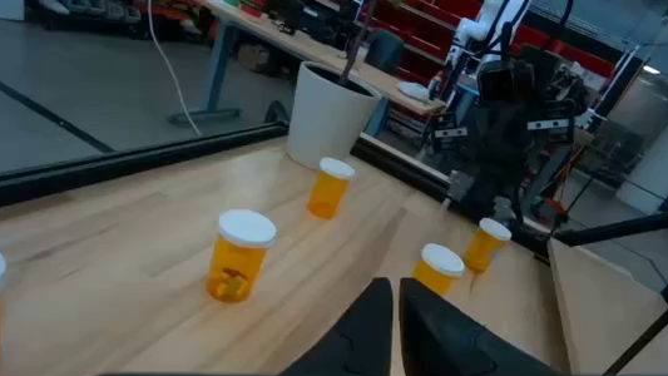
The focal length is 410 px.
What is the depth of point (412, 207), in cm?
67.8
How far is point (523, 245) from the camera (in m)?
0.739
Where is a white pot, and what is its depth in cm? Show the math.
Pixel: (332, 110)
Edge pixels: (303, 165), (338, 86)
Size in pixels = √((338 - 303)² + (165 - 86)²) = 86 px
True size ≈ 13.7 cm
Depth = focal length × true size / size in pixels = 410 × 13.7 / 86 = 65.3 cm
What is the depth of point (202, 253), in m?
0.375
